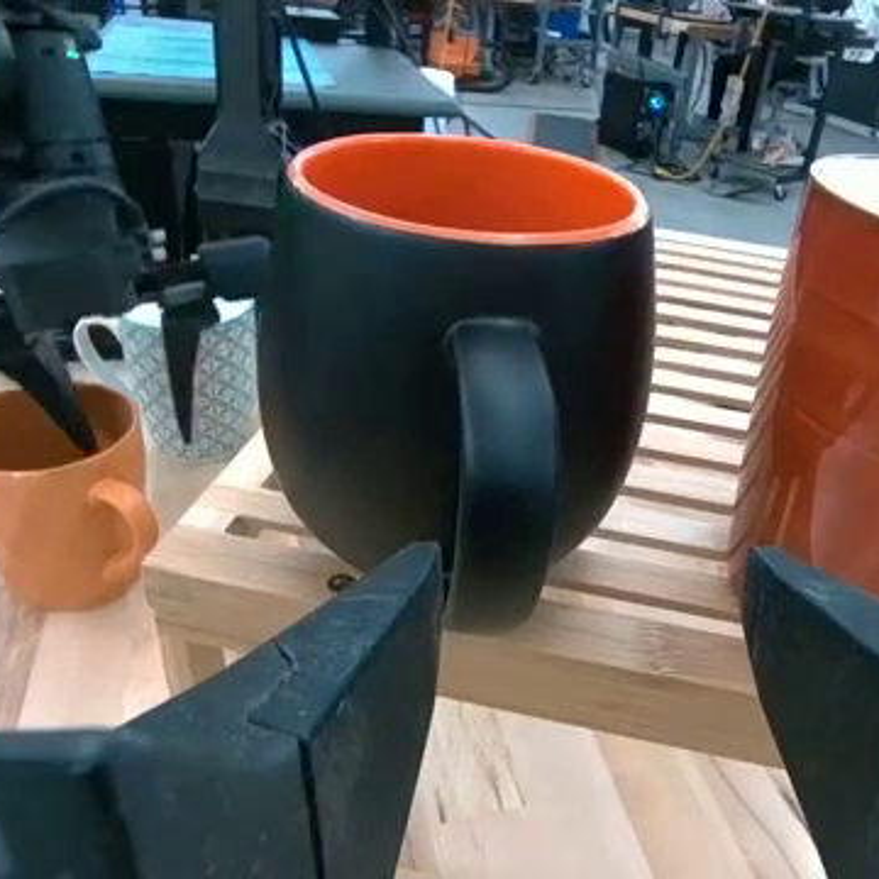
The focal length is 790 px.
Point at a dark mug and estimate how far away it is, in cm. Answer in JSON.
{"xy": [455, 303], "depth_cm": 16.2}
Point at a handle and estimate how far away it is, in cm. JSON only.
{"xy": [509, 443], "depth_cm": 14.6}
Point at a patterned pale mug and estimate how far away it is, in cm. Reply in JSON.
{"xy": [223, 377], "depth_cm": 52.0}
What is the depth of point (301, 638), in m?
0.07
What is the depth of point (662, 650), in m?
0.22
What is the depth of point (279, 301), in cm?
18.4
